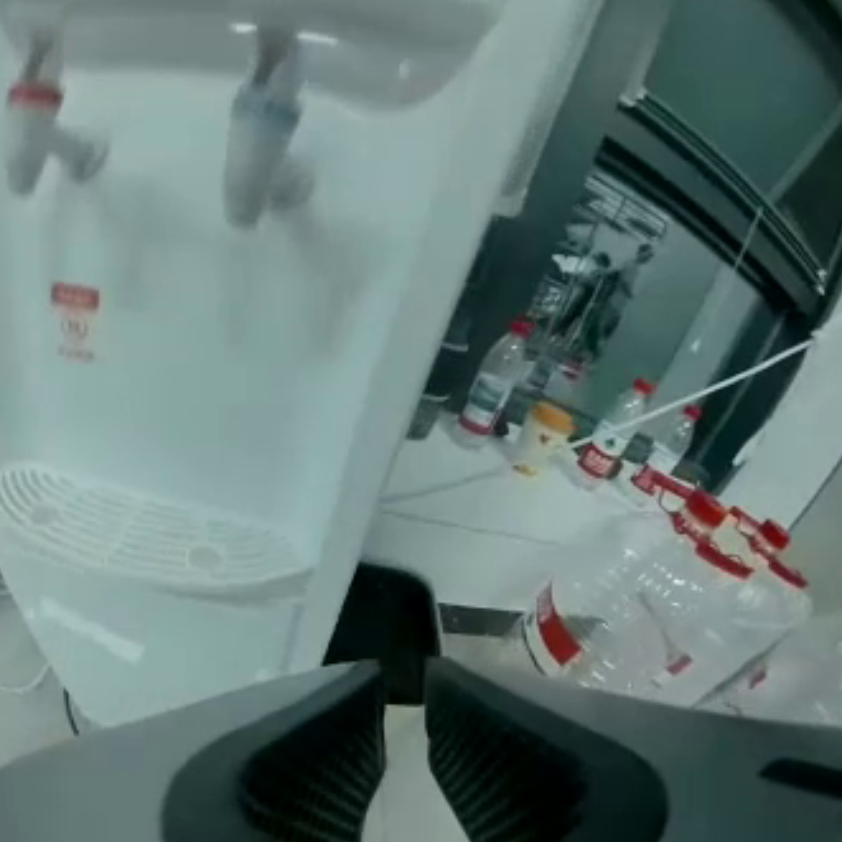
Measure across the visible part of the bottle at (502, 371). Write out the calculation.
Real span ≈ 22.5 cm
Edges: (462, 444), (529, 324)
Apparent span = √((529 - 462)² + (444 - 324)²) = 137 px
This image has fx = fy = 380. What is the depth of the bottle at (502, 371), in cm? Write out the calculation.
Depth = focal length · real span / apparent span = 380 · 22.5 / 137 = 62.4 cm
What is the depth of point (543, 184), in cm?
56.3
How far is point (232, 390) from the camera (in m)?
0.200
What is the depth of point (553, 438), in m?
0.599
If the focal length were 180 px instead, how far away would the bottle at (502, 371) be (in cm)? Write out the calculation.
Depth = focal length · real span / apparent span = 180 · 22.5 / 137 = 29.6 cm
